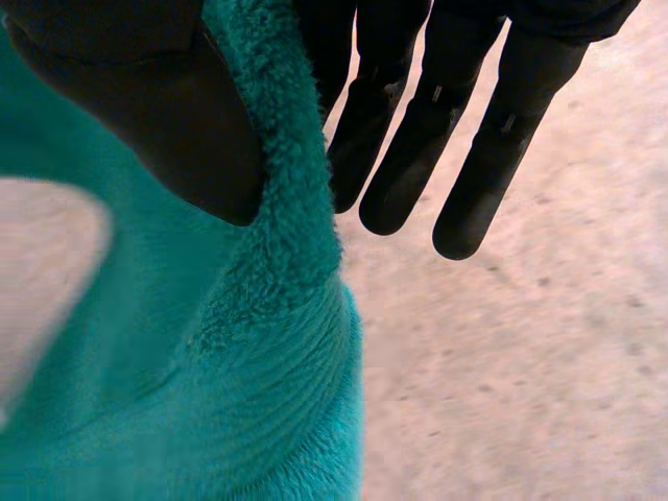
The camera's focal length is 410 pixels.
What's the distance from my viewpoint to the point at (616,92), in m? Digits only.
0.588
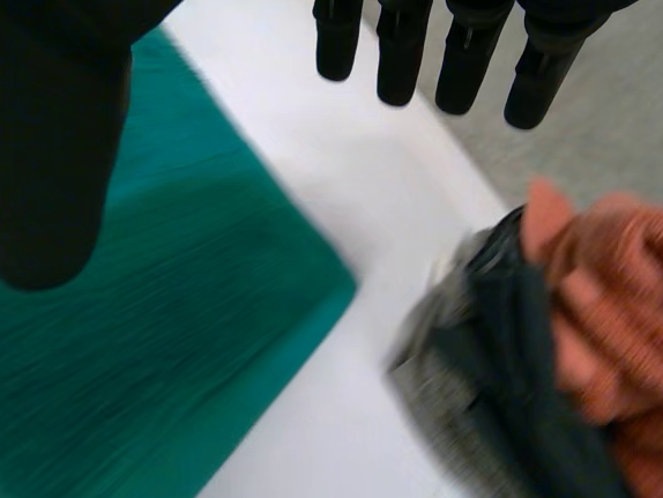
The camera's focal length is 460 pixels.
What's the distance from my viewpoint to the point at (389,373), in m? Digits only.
0.246
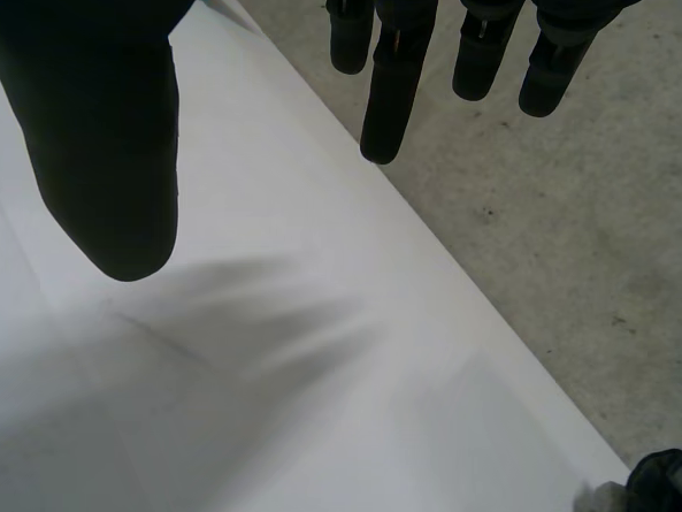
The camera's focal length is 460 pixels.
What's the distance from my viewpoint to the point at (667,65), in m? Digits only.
0.512
